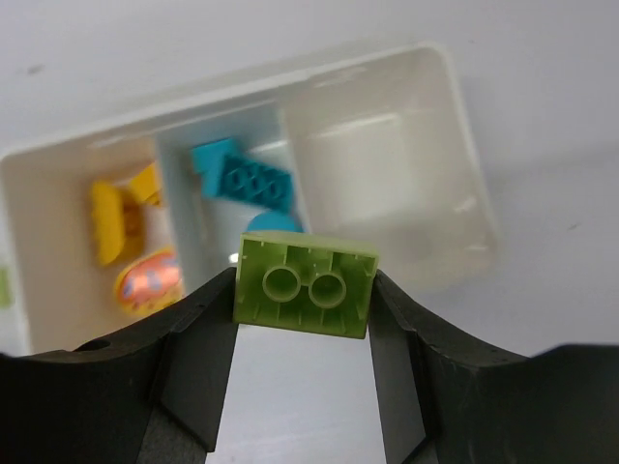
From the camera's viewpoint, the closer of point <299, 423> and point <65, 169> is point <65, 169>.
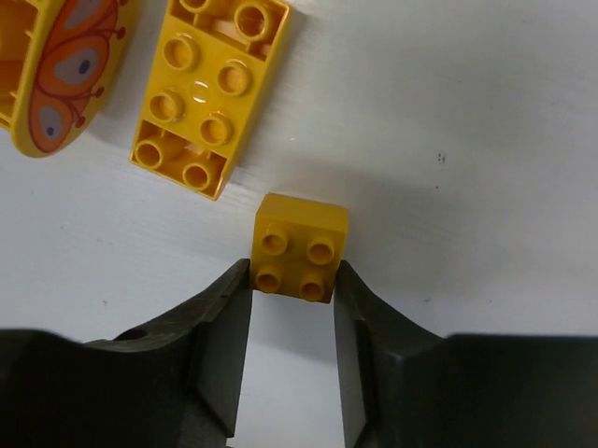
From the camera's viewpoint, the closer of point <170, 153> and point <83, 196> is point <170, 153>.
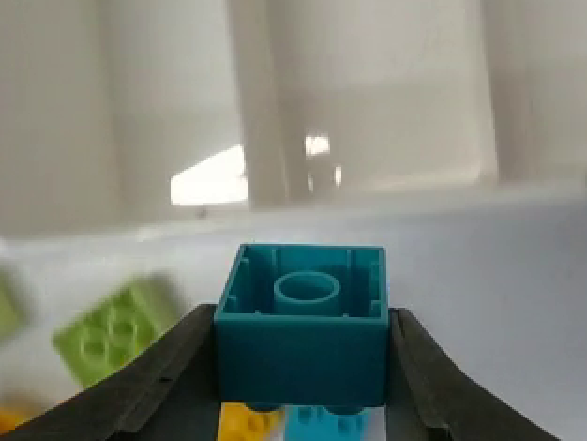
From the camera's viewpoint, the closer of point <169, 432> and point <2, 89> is point <169, 432>.
